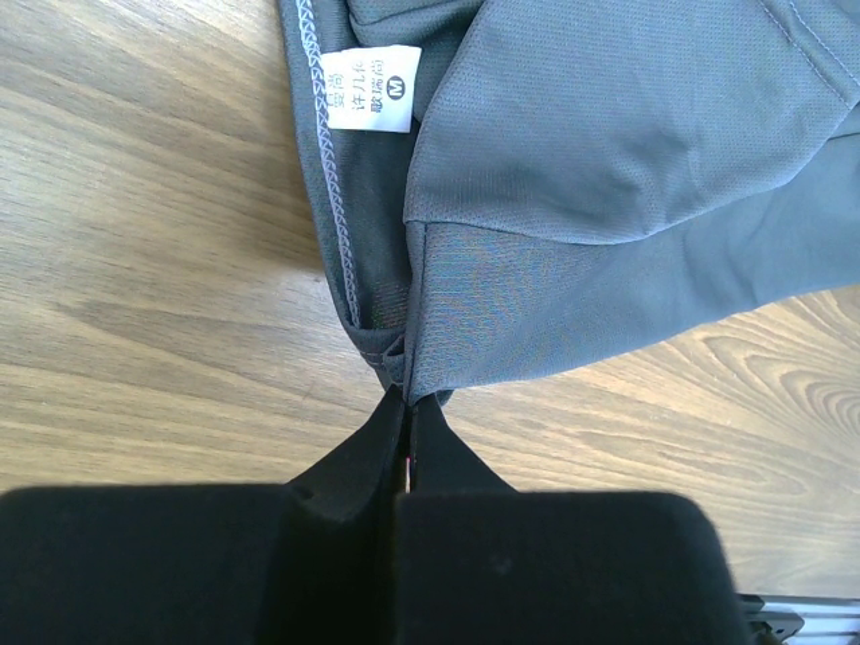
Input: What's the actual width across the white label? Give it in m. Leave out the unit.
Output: 0.027
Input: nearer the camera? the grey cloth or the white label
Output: white label
